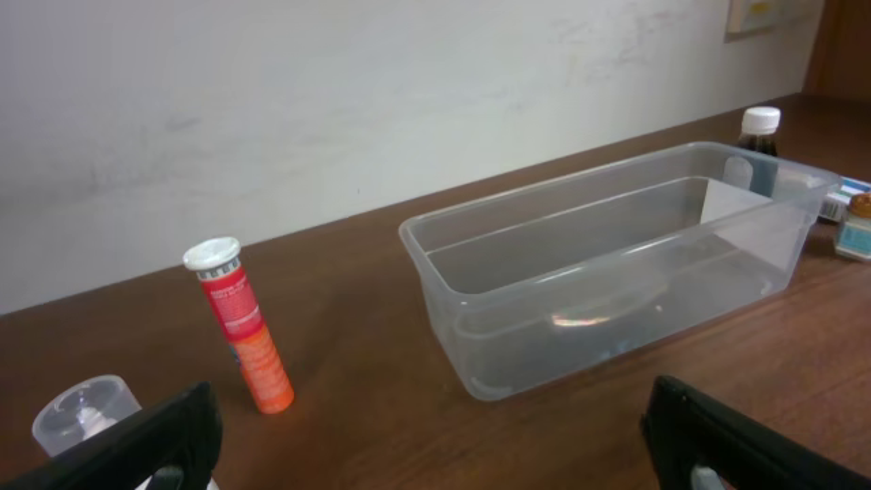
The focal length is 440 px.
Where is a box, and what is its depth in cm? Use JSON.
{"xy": [585, 263], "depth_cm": 28.2}
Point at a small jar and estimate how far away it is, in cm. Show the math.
Position in the image: (848, 247)
Edge pixels: (853, 198), (853, 257)
Size in the image = 257 - 198 = 59 px
Physical size: about 5.5 cm
Depth = focal length * physical size / size in the image = 440 * 5.5 / 59 = 41.0 cm
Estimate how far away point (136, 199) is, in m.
0.55
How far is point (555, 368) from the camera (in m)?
0.32
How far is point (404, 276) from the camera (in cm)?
48.1
